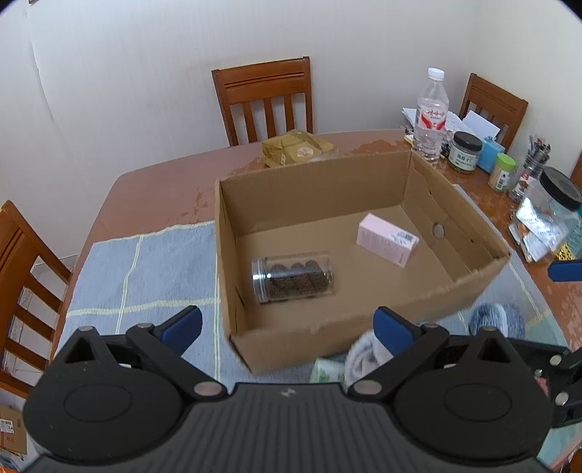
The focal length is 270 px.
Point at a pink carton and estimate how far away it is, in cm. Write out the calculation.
Position in the image: (387, 240)
Edge pixels: (377, 255), (393, 224)
Size in pixels = √((393 − 377)² + (255 − 224)²) = 35 px
Physical size ≈ 4.6 cm
Distance = focal length × physical size ÷ size in pixels = 270 × 4.6 ÷ 35 = 35.5 cm
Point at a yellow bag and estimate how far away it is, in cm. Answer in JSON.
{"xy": [297, 147], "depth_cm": 45.7}
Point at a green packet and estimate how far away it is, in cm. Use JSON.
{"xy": [327, 369], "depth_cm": 23.7}
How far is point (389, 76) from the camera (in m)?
0.980
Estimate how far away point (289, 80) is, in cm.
90.9
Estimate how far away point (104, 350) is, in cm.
6.8
